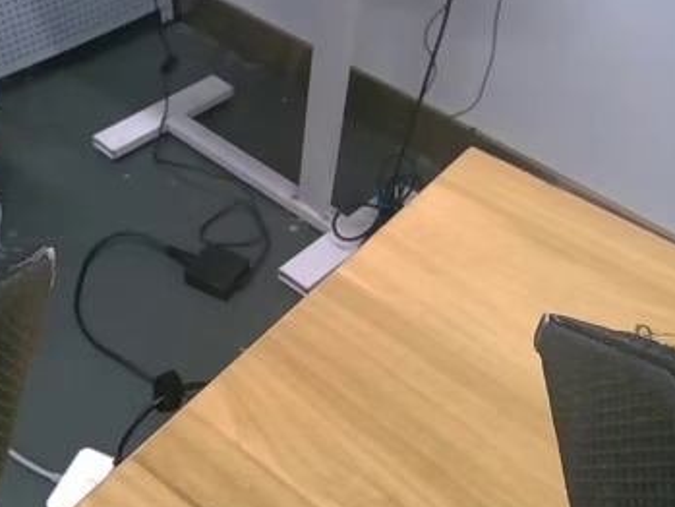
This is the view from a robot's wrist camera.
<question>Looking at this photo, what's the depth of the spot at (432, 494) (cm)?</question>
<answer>25.9 cm</answer>
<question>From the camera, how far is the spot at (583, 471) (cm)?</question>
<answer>9.3 cm</answer>
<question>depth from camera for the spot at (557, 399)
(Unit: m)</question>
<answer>0.101 m</answer>
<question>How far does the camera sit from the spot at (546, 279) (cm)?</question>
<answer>33.0 cm</answer>
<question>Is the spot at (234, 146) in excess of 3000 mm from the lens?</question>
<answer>no</answer>
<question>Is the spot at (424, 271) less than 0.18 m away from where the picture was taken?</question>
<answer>no</answer>
